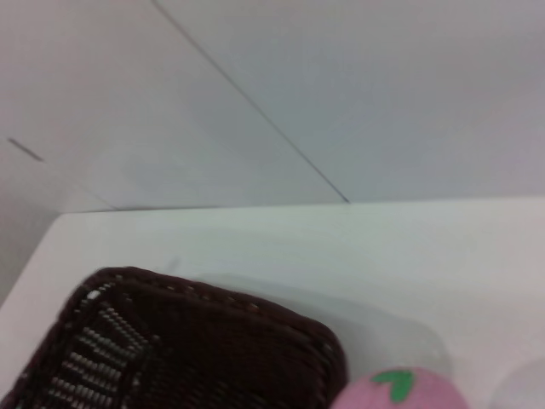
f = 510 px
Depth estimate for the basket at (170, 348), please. The camera is 454 millimeters from the basket at (170, 348).
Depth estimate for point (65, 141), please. The camera is 556 millimeters from point (65, 141).
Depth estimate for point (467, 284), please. The camera is 346 millimeters from point (467, 284).
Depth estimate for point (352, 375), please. The camera is 361 millimeters from point (352, 375).
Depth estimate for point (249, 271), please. The camera is 487 millimeters from point (249, 271).
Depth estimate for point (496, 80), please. The camera is 277 millimeters from point (496, 80).
